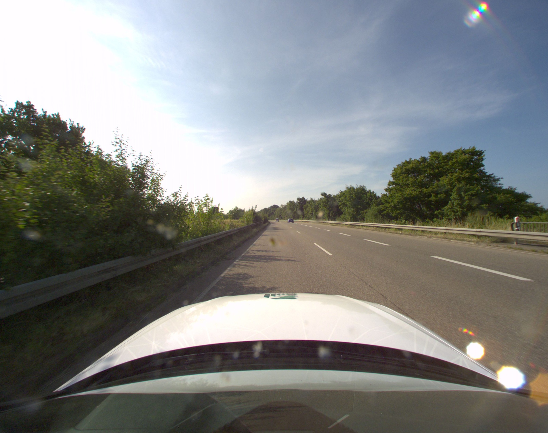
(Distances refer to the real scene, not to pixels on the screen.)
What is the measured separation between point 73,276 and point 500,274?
899 cm

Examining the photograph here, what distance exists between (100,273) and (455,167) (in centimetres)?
3071

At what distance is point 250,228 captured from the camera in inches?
917

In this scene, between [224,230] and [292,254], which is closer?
[292,254]

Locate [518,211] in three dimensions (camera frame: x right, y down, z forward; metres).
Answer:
(22.13, -0.39, 18.89)

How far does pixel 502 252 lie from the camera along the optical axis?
331 inches

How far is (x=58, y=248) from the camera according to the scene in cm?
264

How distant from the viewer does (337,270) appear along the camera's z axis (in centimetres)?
602

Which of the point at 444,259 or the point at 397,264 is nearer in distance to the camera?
the point at 397,264

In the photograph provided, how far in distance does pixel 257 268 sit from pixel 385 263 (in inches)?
165

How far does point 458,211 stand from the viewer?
18.6m

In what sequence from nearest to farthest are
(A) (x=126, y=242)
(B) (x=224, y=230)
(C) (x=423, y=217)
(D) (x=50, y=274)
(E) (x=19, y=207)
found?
(E) (x=19, y=207), (D) (x=50, y=274), (A) (x=126, y=242), (B) (x=224, y=230), (C) (x=423, y=217)

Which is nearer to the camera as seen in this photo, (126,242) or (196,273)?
(126,242)

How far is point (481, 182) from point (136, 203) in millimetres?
30566

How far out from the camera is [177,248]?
525 centimetres

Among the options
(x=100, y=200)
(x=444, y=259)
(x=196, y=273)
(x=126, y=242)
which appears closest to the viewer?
(x=126, y=242)

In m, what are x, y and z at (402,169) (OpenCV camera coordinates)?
(16.23, -5.95, 26.81)

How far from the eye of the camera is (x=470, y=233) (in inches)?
451

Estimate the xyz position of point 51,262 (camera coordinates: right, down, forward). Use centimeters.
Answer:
(-307, 64, 278)

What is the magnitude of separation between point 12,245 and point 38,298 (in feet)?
2.23

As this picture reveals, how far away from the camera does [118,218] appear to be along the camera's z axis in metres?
3.72

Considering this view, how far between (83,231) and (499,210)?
89.4 ft

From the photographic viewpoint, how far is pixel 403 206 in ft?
75.1
